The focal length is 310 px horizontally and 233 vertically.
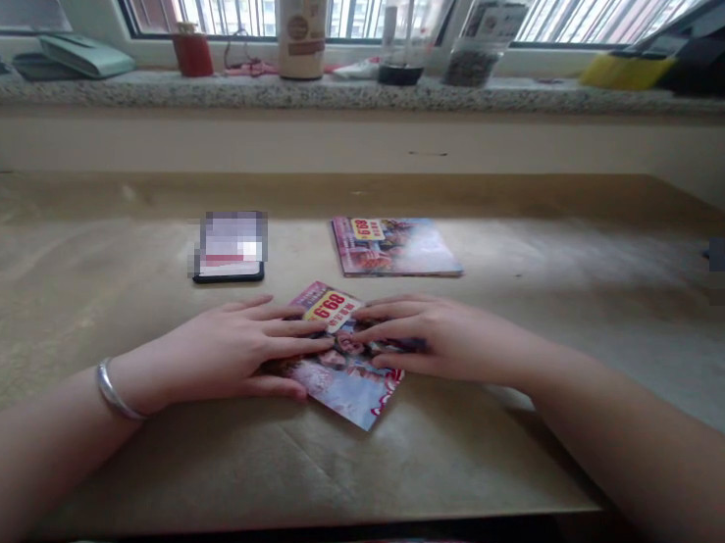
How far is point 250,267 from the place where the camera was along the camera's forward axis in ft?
1.117

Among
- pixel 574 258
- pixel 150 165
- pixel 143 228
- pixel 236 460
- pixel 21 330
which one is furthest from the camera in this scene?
pixel 150 165

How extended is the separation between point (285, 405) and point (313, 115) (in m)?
0.568

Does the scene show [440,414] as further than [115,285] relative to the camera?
No

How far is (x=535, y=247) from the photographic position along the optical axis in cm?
46.7

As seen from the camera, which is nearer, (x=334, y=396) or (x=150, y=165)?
(x=334, y=396)

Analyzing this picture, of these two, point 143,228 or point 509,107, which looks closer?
point 143,228

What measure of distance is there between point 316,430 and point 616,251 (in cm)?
47.9

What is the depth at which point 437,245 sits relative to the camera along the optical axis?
43.6 centimetres

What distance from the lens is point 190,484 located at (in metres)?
0.180

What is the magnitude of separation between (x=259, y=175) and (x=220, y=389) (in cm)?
47.6

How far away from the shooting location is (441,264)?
0.407 m

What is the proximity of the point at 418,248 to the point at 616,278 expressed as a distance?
22.7cm

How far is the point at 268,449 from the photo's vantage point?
20.8 centimetres

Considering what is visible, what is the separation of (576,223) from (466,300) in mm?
290

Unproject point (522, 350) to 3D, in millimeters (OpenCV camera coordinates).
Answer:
(104, 71, 232)

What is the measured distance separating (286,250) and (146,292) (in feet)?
0.563

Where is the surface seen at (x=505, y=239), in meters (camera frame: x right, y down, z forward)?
(0.186, -0.055, 0.472)

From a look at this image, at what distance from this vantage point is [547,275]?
1.374ft

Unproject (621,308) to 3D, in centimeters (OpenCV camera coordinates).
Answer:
(26.5, 5.4, 38.7)

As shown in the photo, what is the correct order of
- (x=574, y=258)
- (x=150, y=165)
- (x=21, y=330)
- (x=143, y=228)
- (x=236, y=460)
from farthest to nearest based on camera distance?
(x=150, y=165) → (x=574, y=258) → (x=143, y=228) → (x=21, y=330) → (x=236, y=460)

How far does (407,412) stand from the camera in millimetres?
251

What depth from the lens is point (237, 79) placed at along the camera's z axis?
43.2cm
